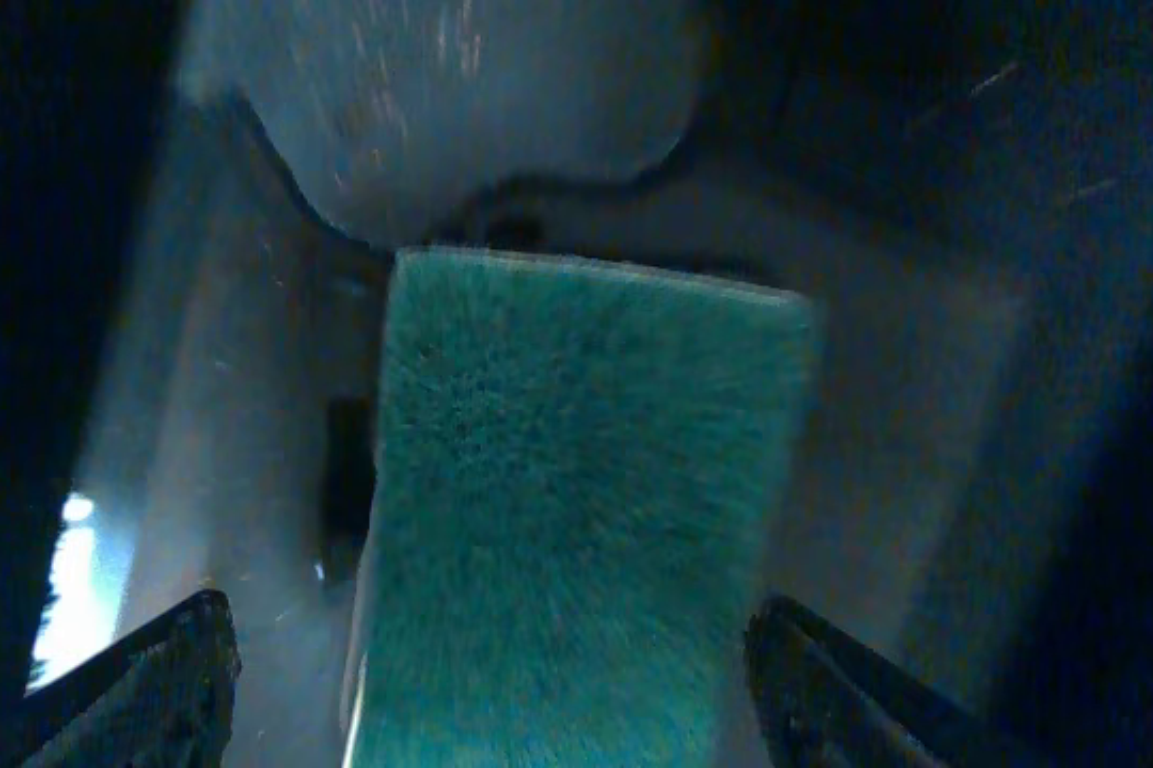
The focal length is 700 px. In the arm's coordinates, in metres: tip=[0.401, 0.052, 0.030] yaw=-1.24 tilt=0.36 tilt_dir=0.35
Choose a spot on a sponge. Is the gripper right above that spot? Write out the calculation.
Sponge: at (586, 491)
Going straight down, the gripper lands at: (487, 626)
Error right in the image ~ 0.013 m
Error up in the image ~ 0.019 m
Image right, in the arm's axes = (cos(yaw), sin(yaw)) = (cos(-1.24), sin(-1.24)) = (0.325, -0.946)
Image up, in the arm's axes = (-sin(yaw), cos(yaw)) = (0.946, 0.325)
Move = error right * image right + error up * image up = 0.013 * (0.325, -0.946) + 0.019 * (0.946, 0.325) = (0.022, -0.006) m
New position = tip + move = (0.401, 0.052) + (0.022, -0.006) = (0.423, 0.046) m
Length of the move = sqrt(0.022**2 + (-0.006)**2) = 0.023 m
Lined up (within 0.02 m)? 0.023 >= 0.02, so no
